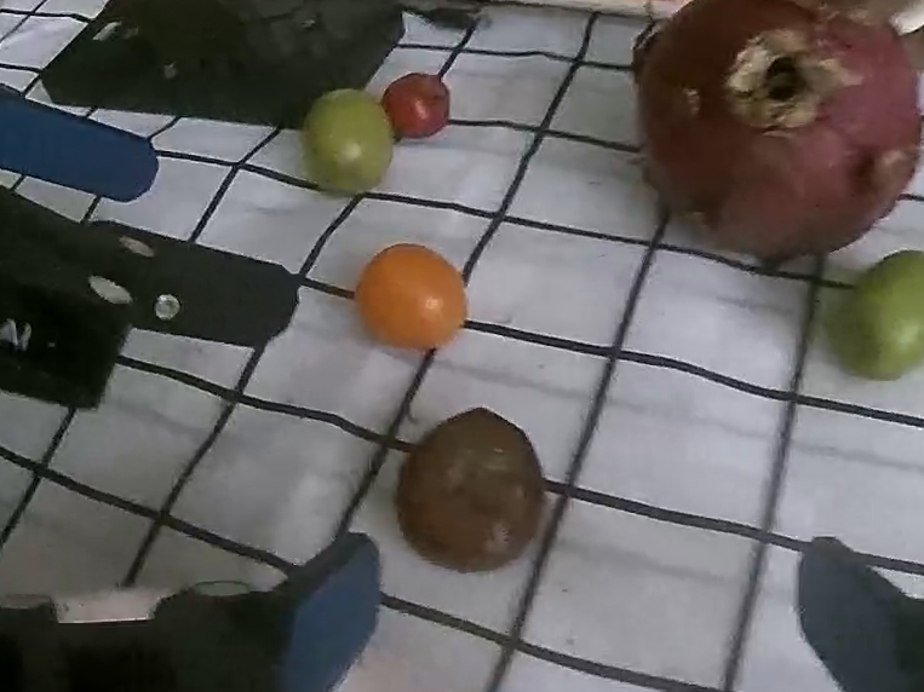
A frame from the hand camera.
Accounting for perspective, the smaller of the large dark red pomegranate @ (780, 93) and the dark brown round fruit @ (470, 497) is the dark brown round fruit.
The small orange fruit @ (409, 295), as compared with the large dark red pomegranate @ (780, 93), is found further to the left in the image.
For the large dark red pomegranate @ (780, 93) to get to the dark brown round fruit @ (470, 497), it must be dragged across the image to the left.
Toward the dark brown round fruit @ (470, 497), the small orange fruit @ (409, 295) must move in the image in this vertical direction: down.
